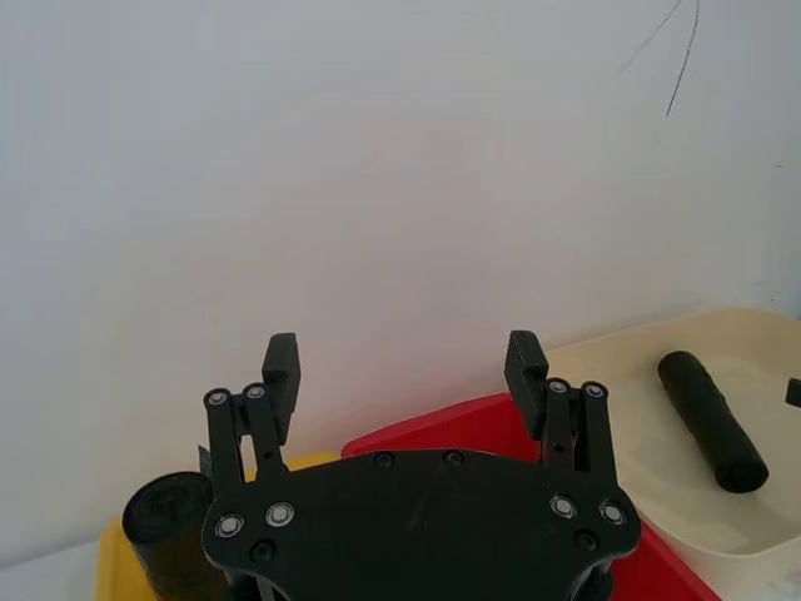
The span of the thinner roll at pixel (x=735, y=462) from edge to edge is 4.7 cm.
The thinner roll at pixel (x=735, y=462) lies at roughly 47.2 cm from the camera.
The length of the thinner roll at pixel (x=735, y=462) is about 17.5 cm.
